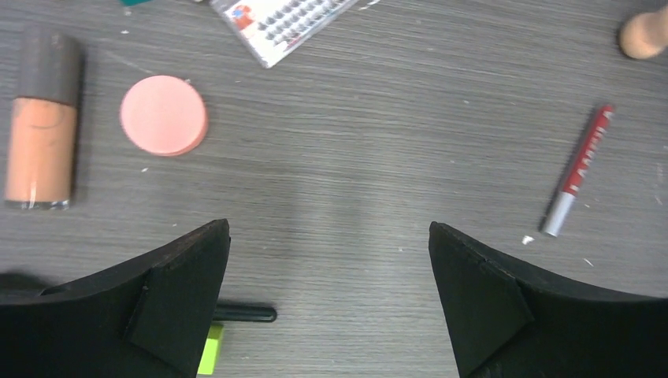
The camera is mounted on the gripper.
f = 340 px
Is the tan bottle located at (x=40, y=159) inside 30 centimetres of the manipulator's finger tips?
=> yes
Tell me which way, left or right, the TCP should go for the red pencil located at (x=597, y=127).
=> The red pencil located at (x=597, y=127)? right.
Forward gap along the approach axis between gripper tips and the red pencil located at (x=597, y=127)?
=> Around 15.1 centimetres to go.
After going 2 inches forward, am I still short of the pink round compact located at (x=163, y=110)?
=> yes
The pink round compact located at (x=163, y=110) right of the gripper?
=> no
